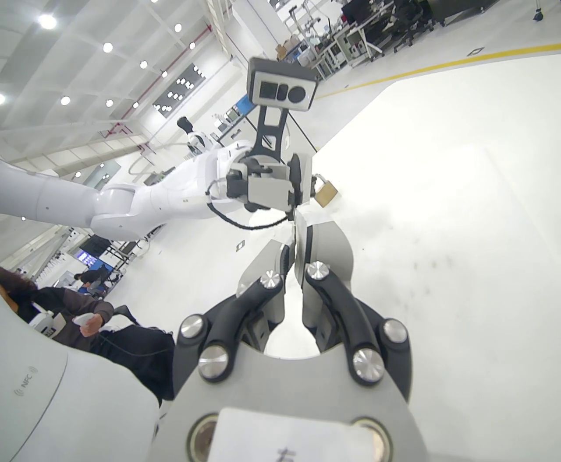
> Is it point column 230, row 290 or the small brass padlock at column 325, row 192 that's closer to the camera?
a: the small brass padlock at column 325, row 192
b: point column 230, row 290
a
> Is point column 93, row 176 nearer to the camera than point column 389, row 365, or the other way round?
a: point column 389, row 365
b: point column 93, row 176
a
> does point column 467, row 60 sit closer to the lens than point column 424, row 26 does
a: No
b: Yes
b
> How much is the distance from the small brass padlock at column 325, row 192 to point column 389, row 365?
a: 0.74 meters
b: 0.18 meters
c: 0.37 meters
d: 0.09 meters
c
